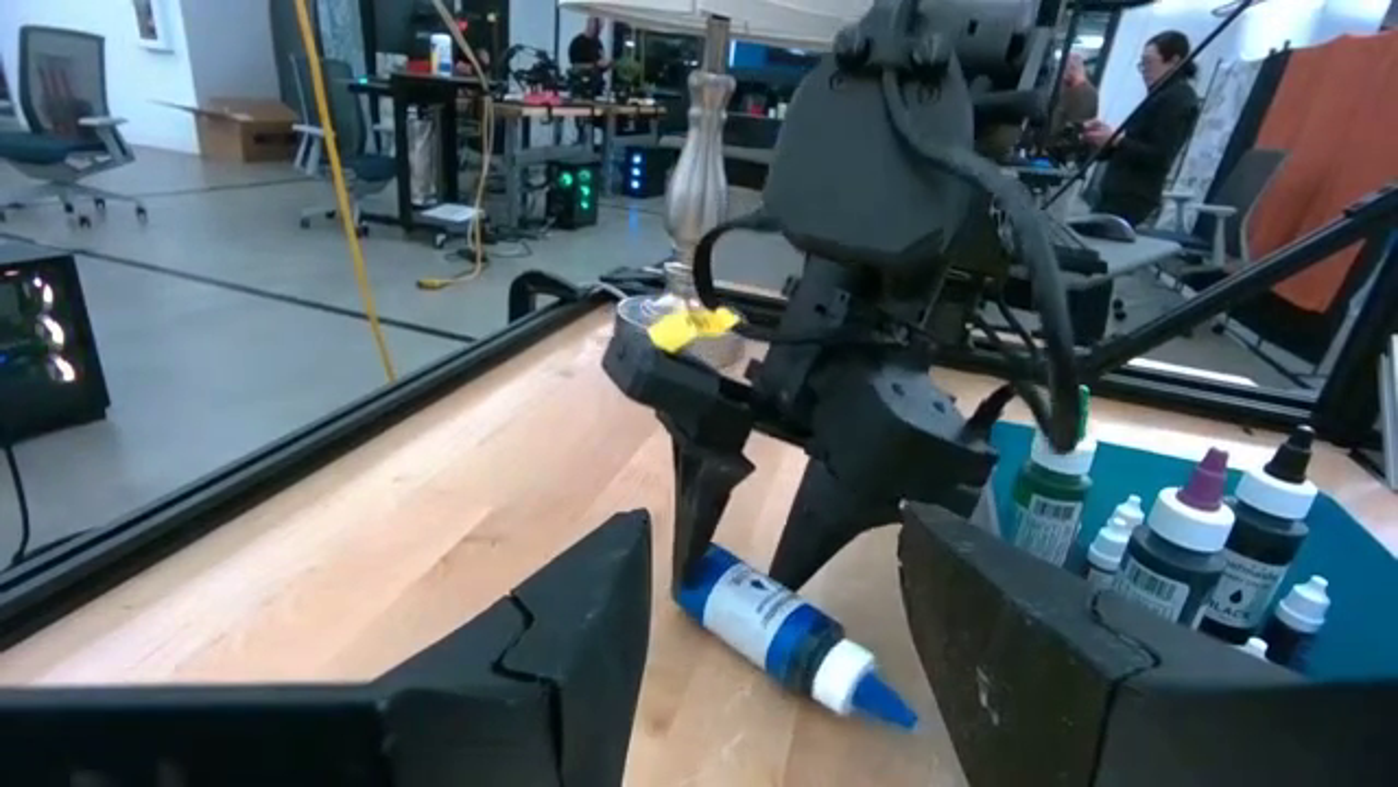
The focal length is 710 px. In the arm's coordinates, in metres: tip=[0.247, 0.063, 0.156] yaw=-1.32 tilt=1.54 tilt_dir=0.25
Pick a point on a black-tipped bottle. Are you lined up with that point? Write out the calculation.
Black-tipped bottle: pixel (1274, 499)
Going straight down, the gripper lands: below the image
Gap right in the image ≈ 0.249 m
Gap up in the image ≈ 0.178 m
Image right, in the arm's axes = (cos(yaw), sin(yaw)) = (cos(-1.32), sin(-1.32)) = (0.248, -0.969)
Image up, in the arm's axes = (-sin(yaw), cos(yaw)) = (0.969, 0.248)
Move = gap right * image right + gap up * image up = 0.249 * (0.248, -0.969) + 0.178 * (0.969, 0.248) = (0.234, -0.197) m
New position = tip + move = (0.247, 0.063) + (0.234, -0.197) = (0.481, -0.134) m
Length of the move = sqrt(0.234^2 + (-0.197)^2) = 0.306 m
Lined up (within 0.02 m)? 0.306 >= 0.02, so no
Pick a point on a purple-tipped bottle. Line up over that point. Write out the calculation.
Purple-tipped bottle: pixel (1171, 565)
Going straight down, the gripper lands: below the image
Gap right in the image ≈ 0.192 m
Gap up in the image ≈ 0.148 m
Image right, in the arm's axes = (cos(yaw), sin(yaw)) = (cos(-1.32), sin(-1.32)) = (0.248, -0.969)
Image up, in the arm's axes = (-sin(yaw), cos(yaw)) = (0.969, 0.248)
Move = gap right * image right + gap up * image up = 0.192 * (0.248, -0.969) + 0.148 * (0.969, 0.248) = (0.191, -0.149) m
New position = tip + move = (0.247, 0.063) + (0.191, -0.149) = (0.438, -0.086) m
Length of the move = sqrt(0.191^2 + (-0.149)^2) = 0.242 m
Lined up to begin with (within 0.02 m)? 0.242 >= 0.02, so no
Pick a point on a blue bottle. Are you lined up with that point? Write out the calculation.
Blue bottle: pixel (789, 637)
Going straight down, the gripper lands: below the image
Gap right in the image ≈ 0.039 m
Gap up in the image ≈ 0.136 m
Image right, in the arm's axes = (cos(yaw), sin(yaw)) = (cos(-1.32), sin(-1.32)) = (0.248, -0.969)
Image up, in the arm's axes = (-sin(yaw), cos(yaw)) = (0.969, 0.248)
Move = gap right * image right + gap up * image up = 0.039 * (0.248, -0.969) + 0.136 * (0.969, 0.248) = (0.141, -0.004) m
New position = tip + move = (0.247, 0.063) + (0.141, -0.004) = (0.388, 0.059) m
Length of the move = sqrt(0.141^2 + (-0.004)^2) = 0.141 m
Lined up (within 0.02 m)? 0.141 >= 0.02, so no
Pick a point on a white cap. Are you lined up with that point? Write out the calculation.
White cap: pixel (1302, 608)
Going straight down, the gripper lands: below the image
Gap right in the image ≈ 0.283 m
Gap up in the image ≈ 0.175 m
Image right, in the arm's axes = (cos(yaw), sin(yaw)) = (cos(-1.32), sin(-1.32)) = (0.248, -0.969)
Image up, in the arm's axes = (-sin(yaw), cos(yaw)) = (0.969, 0.248)
Move = gap right * image right + gap up * image up = 0.283 * (0.248, -0.969) + 0.175 * (0.969, 0.248) = (0.240, -0.231) m
New position = tip + move = (0.247, 0.063) + (0.240, -0.231) = (0.487, -0.168) m
Length of the move = sqrt(0.240^2 + (-0.231)^2) = 0.333 m
Lined up (within 0.02 m)? 0.333 >= 0.02, so no
